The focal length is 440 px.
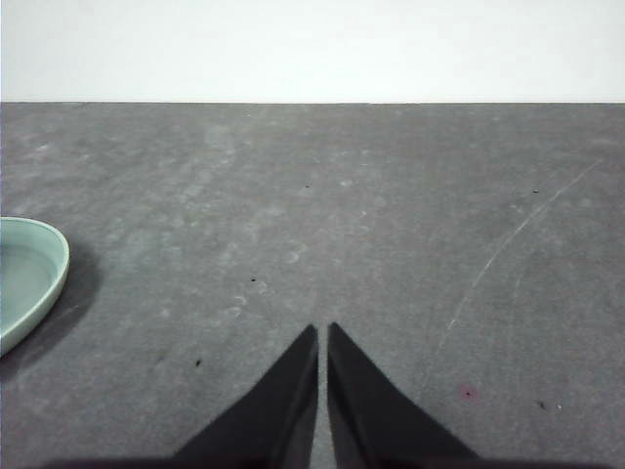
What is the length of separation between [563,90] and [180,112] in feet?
1.897

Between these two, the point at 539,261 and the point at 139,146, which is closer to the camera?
the point at 539,261

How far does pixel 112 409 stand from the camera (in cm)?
24.3

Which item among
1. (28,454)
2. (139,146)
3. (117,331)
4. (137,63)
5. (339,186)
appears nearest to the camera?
(28,454)

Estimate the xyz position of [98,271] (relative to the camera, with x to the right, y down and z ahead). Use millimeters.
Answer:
(-176, 30, 350)

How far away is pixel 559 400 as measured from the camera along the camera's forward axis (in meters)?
0.238

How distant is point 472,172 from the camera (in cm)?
47.7

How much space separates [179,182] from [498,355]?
1.192ft

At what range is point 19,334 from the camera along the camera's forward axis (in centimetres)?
26.9

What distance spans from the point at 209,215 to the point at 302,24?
375 mm

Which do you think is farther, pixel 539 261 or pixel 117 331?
pixel 539 261

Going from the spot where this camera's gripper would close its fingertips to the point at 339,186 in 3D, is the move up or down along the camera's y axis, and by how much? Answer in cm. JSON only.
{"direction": "up", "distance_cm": 7.9}

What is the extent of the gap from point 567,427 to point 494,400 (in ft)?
0.118

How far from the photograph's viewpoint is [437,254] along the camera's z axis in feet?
1.162

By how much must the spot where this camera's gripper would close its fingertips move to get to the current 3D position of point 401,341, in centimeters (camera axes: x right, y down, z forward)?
(5.0, 3.9, 15.4)

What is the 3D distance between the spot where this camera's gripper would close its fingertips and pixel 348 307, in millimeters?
184

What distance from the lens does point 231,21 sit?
656 mm

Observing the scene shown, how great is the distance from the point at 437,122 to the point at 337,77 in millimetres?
176

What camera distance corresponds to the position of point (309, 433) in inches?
4.04

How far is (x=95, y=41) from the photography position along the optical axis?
0.696m

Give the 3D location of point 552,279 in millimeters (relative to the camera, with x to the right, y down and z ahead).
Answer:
(169, 34, 323)

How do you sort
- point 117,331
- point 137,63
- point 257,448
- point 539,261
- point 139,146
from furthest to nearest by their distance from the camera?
1. point 137,63
2. point 139,146
3. point 539,261
4. point 117,331
5. point 257,448

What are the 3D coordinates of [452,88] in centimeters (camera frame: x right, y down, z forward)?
(20.0, -21.8, 66.7)

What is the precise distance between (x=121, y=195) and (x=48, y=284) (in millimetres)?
153

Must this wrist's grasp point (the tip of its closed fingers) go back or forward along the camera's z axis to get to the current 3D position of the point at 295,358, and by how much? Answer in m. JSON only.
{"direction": "back", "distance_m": 0.023}

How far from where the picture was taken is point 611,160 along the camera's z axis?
48.8 cm

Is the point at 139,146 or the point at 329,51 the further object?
the point at 329,51
